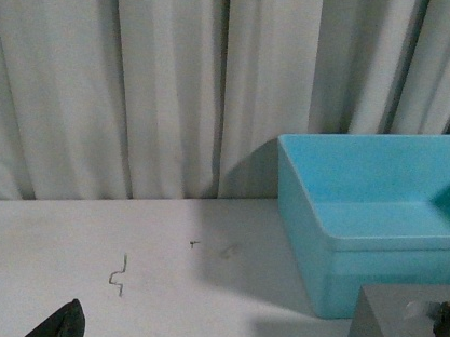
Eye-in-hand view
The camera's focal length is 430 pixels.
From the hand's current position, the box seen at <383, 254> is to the right.
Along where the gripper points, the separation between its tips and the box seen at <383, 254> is 0.228 metres.
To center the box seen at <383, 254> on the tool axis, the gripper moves 0.141 metres to the right and 0.146 metres down.
